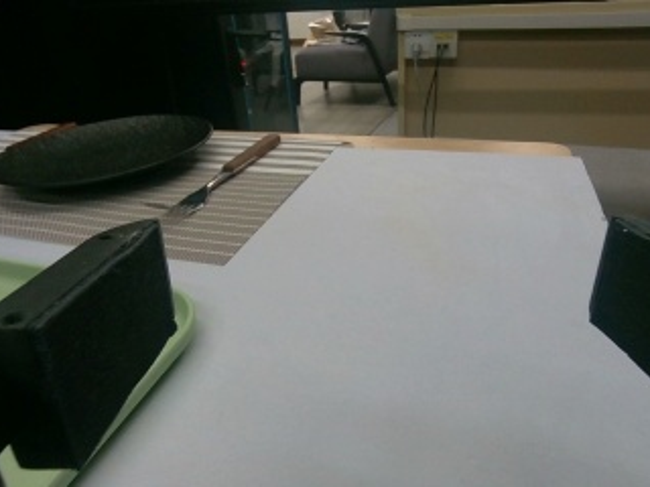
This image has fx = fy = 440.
Which is nearer to the camera, would you say: the surface at (x=374, y=53) or the surface at (x=352, y=90)?
The surface at (x=374, y=53)
The surface at (x=173, y=212) and the surface at (x=19, y=441): which of them is farther from the lens?
The surface at (x=173, y=212)
What's the z-distance of the surface at (x=518, y=459) from the camera?
15.3 centimeters
Checking: how far is the surface at (x=63, y=216) from my camera right now?
37.4 centimeters
Estimate the distance between the camera and the surface at (x=451, y=443).
16.2 centimeters
Please compute the straight-line distance between the surface at (x=173, y=212) and the surface at (x=352, y=90).
387.1 centimeters
